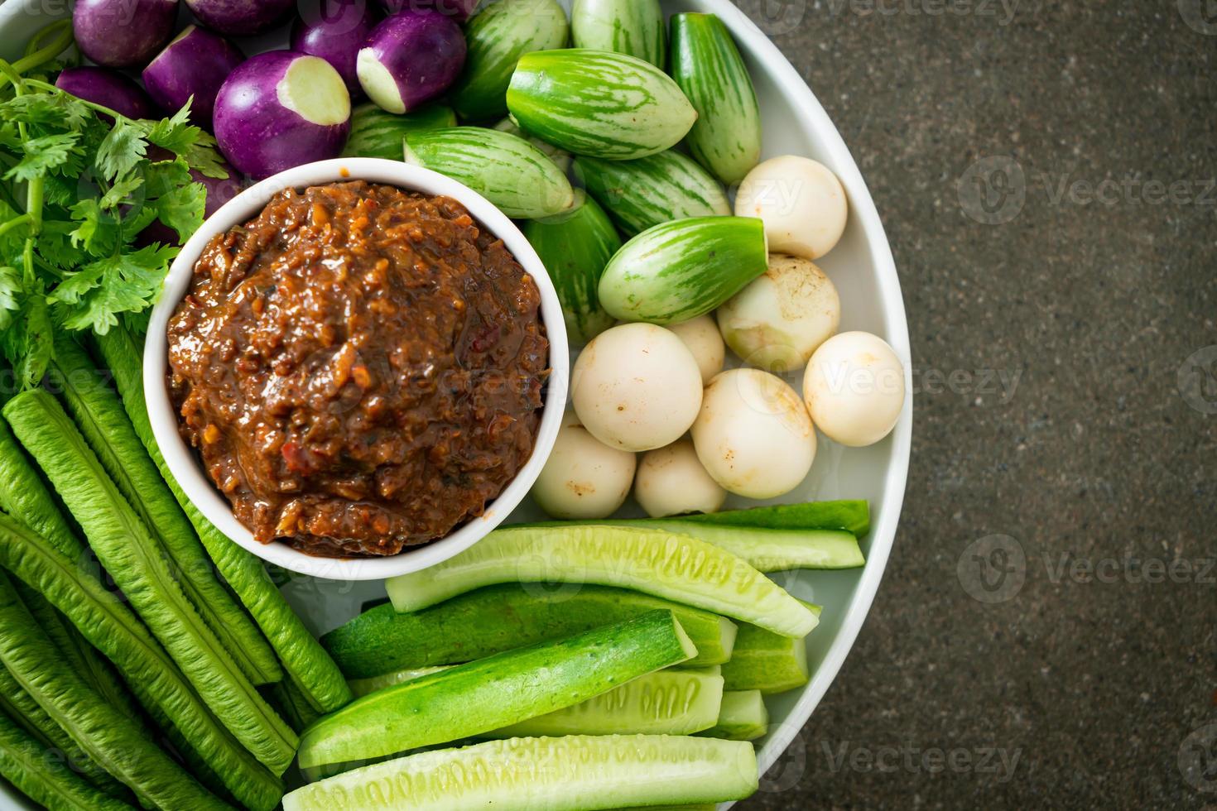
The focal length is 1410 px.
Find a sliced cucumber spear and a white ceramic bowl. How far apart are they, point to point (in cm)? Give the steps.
Sliced cucumber spear: pixel (613, 565), depth ≈ 37.4 cm
White ceramic bowl: pixel (184, 450), depth ≈ 33.5 cm
Difference across the image ≈ 10.7 cm
Depth difference = 37.4 - 33.5 = 3.9 cm
Distance = sqrt(difference across the image^2 + depth difference^2) = sqrt(10.7^2 + 3.9^2) = 11.4 cm
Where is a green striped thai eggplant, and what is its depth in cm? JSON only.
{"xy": [598, 103], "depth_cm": 36.8}
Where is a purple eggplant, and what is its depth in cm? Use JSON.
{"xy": [281, 113], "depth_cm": 35.9}
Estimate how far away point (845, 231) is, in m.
0.406
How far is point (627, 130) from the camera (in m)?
0.372
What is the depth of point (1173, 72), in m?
0.489
